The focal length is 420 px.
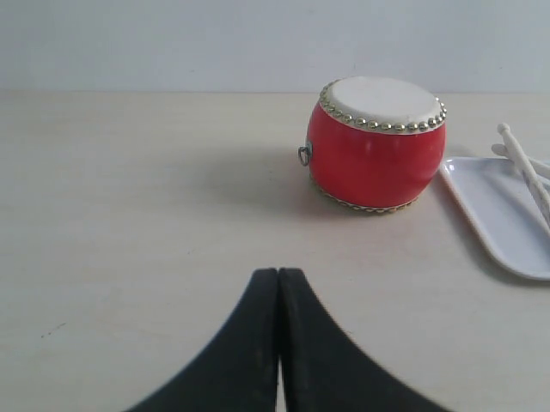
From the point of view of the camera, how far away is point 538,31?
66.3 cm

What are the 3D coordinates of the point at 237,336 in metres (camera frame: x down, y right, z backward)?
(0.029, -0.007, -0.081)

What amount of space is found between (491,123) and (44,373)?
62.2 cm

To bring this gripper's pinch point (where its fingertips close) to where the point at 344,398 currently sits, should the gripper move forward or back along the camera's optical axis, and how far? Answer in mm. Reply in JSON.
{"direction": "back", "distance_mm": 59}

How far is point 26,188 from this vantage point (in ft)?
1.436

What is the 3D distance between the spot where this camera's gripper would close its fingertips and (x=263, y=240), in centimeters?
27.5

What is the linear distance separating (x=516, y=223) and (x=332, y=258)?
7.95 inches

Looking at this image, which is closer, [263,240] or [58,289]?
[58,289]

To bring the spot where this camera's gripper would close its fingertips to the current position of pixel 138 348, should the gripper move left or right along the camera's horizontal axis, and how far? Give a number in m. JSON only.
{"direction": "left", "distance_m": 0.096}

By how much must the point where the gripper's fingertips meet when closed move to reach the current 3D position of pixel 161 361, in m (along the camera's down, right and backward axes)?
(0.088, -0.078, -0.172)

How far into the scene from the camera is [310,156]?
43.7cm

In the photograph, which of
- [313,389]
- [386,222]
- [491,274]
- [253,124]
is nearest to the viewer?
[313,389]

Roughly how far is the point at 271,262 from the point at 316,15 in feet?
1.318

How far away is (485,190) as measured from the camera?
1.564ft

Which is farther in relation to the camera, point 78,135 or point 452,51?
point 452,51

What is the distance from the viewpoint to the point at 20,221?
397 millimetres

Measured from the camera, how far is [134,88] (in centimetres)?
64.9

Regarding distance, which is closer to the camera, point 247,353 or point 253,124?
point 247,353

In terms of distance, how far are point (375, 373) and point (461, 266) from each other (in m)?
0.349

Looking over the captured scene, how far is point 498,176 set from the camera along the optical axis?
504mm

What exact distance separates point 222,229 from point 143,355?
13.9 cm

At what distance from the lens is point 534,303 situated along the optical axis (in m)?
0.352

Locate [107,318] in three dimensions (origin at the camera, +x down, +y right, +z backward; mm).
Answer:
(98, -123, -316)

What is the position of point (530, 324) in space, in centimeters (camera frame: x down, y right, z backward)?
(10.8, 20.1, -33.4)

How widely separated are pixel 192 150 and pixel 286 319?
44.7cm

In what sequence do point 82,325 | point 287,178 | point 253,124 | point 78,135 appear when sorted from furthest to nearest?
point 253,124, point 78,135, point 287,178, point 82,325

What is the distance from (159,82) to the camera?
648 millimetres
